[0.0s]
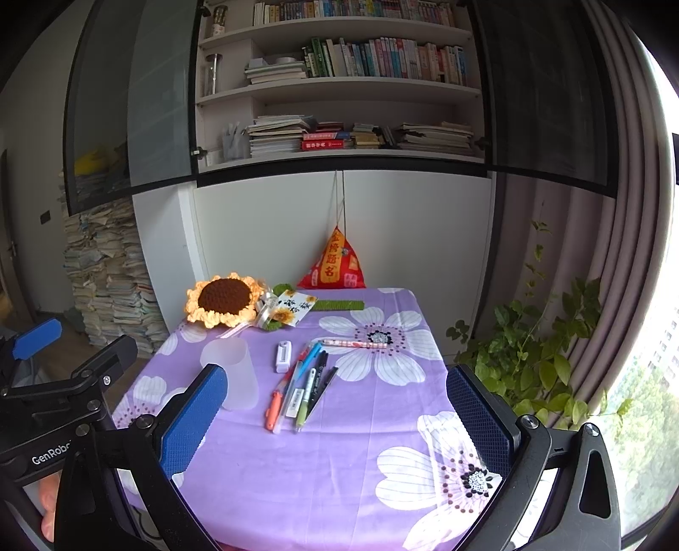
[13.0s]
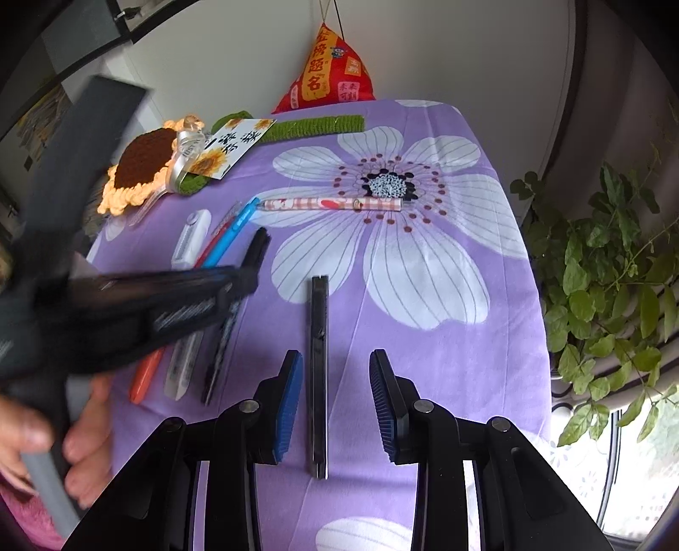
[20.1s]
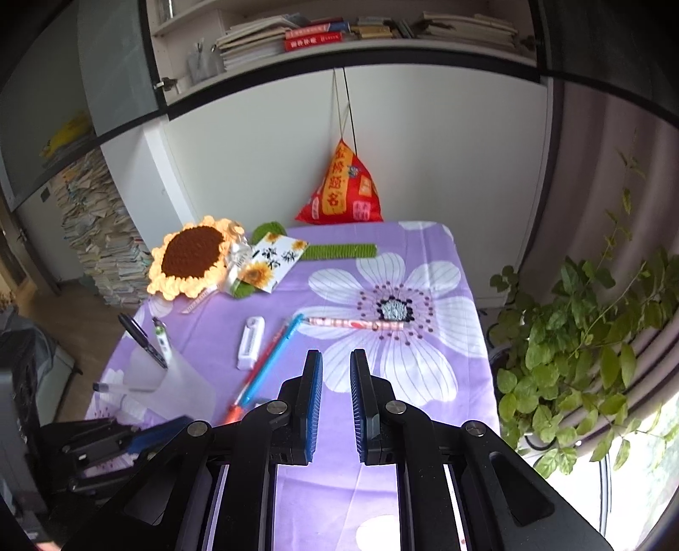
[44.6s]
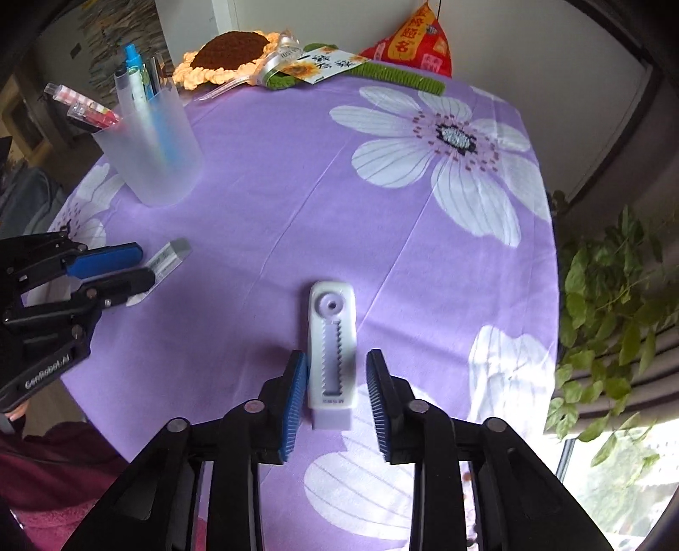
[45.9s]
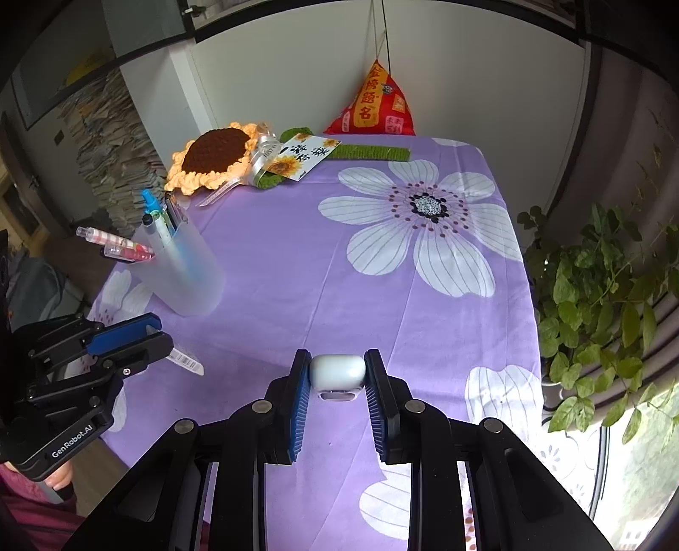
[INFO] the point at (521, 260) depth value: 23.4 centimetres
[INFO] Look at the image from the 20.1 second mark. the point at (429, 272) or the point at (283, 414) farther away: the point at (429, 272)
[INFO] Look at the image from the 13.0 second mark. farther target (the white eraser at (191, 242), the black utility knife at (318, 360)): the white eraser
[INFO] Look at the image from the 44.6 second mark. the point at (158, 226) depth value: 17.5 centimetres
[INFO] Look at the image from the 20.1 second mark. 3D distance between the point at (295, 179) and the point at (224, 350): 49.3 centimetres
